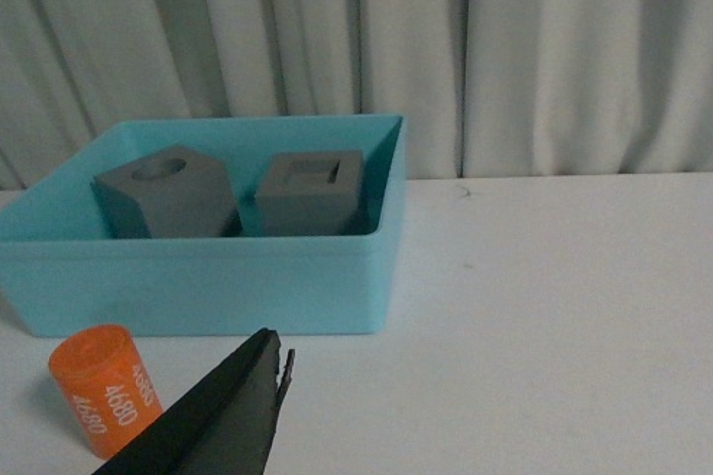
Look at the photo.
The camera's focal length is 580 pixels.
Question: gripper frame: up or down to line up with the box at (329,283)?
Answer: down

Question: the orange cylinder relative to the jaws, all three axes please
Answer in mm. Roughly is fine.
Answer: 216 millimeters to the left, 186 millimeters down, 170 millimeters forward

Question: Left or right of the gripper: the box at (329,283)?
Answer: left

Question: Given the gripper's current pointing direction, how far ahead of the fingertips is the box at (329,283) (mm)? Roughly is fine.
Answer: 275 millimeters

